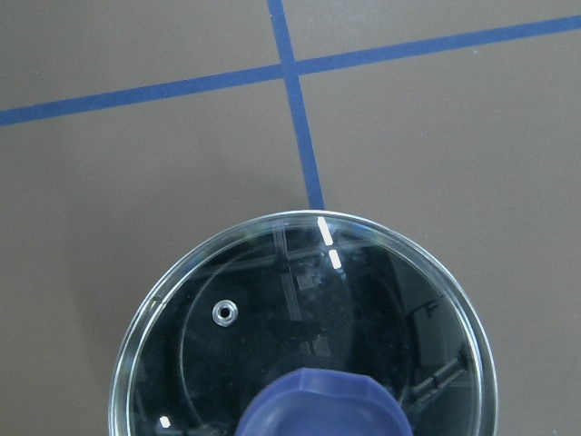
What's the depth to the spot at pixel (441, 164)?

0.293 m

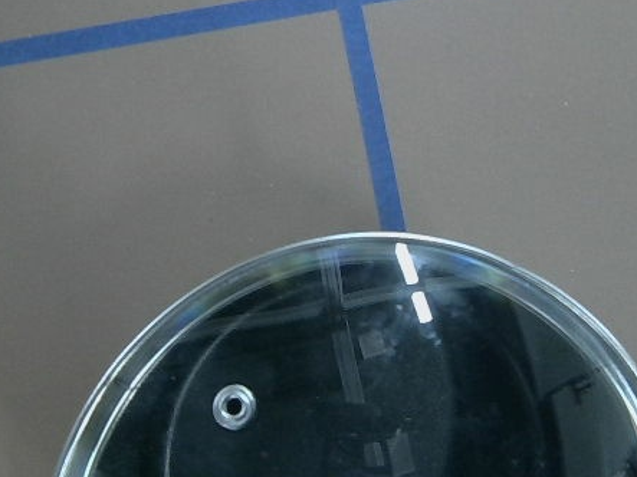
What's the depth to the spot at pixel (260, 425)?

0.230 m

